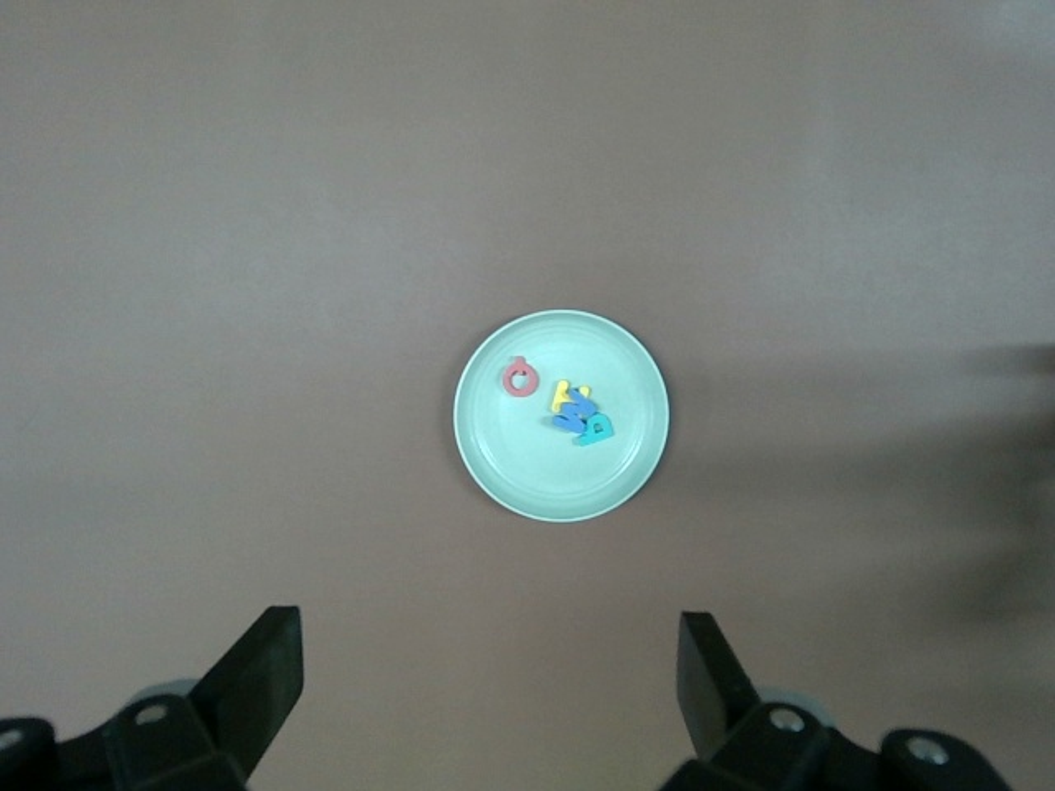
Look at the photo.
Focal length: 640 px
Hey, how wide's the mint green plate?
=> 19.9 centimetres
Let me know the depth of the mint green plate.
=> 62.0 centimetres
